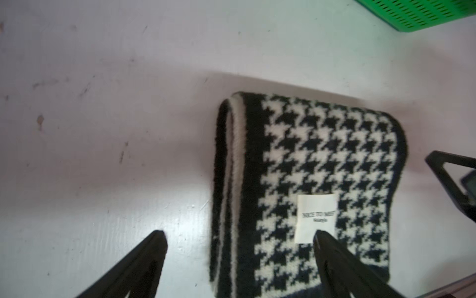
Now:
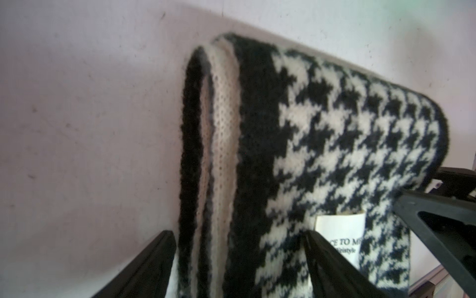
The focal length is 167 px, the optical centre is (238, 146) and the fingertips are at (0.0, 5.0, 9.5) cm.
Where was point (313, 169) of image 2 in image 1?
[288, 160]
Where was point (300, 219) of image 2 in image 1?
[286, 194]
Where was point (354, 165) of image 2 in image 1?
[320, 161]
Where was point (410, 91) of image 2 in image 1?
[371, 111]
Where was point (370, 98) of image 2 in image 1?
[329, 119]
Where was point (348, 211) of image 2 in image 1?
[321, 193]
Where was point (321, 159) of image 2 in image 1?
[293, 154]
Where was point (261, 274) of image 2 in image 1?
[260, 224]
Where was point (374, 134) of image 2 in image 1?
[333, 141]
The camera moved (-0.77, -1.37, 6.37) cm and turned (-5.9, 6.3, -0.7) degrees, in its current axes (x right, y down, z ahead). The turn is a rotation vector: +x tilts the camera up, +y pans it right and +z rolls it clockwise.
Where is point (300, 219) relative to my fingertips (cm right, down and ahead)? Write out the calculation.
Match in image 1: (286, 194)
Lens distortion: small
Corrected for the turn = (286, 194) rotated by (5.9, -6.3, 0.7) degrees = (265, 175)
Shift in y = 175 − 219 = -44 px
Pixels from centre = 175 − 146 = 29 px
Depth = (focal length × move down − pixels from centre × move ahead) / shift = (167 × (-1.37) − 29 × 6.37) / (-44) = (-228.79 − 184.73) / (-44) = -413.52 / (-44) = 9.4 cm
Right of the camera ≈ 3.5 cm
Down from the camera ≈ 3.9 cm
From the fingertips = (right, down, depth) − fingertips = (3.5, 3.9, 9.4) − (0.0, 5.0, 9.5) = (3.5, -1.1, -0.1) cm
Between the fingers? maybe
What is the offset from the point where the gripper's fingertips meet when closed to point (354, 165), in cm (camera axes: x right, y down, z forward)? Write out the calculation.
Match in image 1: (320, 161)
Lens distortion: small
Corrected for the turn = (320, 161) rotated by (5.9, -6.3, 0.7) degrees = (298, 144)
Shift in x = 298 − 354 = -56 px
Pixels from centre = 298 − 238 = 60 px
Depth = (focal length × move right − pixels from centre × move ahead) / shift = (167 × (-0.77) − 60 × 6.37) / (-56) = (-128.59 − 382.2) / (-56) = -510.79 / (-56) = 9.1 cm
Right of the camera = (x − centre x) × depth / focal length = (354 − 238) × 9.1 / 167 = 6.3 cm
Down from the camera = (y − centre y) × depth / focal length = (165 − 146) × 9.1 / 167 = 1.0 cm
From the fingertips = (right, down, depth) − fingertips = (6.3, 1.0, 9.1) − (0.0, 5.0, 9.5) = (6.3, -4.0, -0.4) cm
Between the fingers? no
